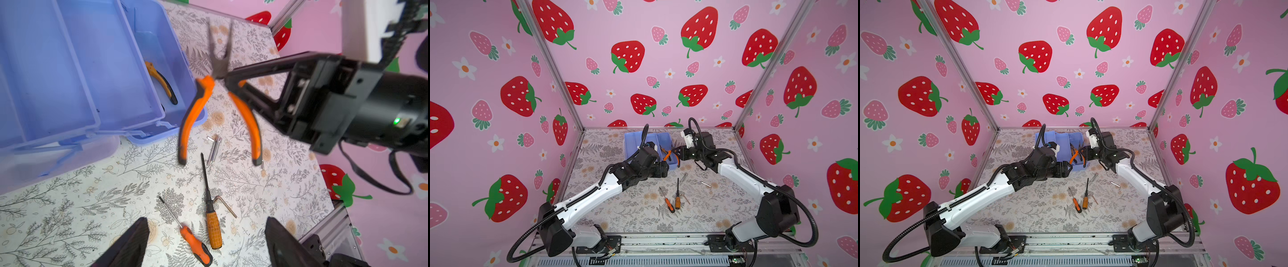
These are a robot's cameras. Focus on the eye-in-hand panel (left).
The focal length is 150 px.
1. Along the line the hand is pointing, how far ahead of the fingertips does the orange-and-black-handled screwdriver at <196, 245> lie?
The fingertips would draw even with the orange-and-black-handled screwdriver at <196, 245> after a forward move of 0.113 metres.
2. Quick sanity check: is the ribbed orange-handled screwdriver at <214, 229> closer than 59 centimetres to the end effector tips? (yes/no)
Yes
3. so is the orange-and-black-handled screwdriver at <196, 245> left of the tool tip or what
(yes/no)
Yes
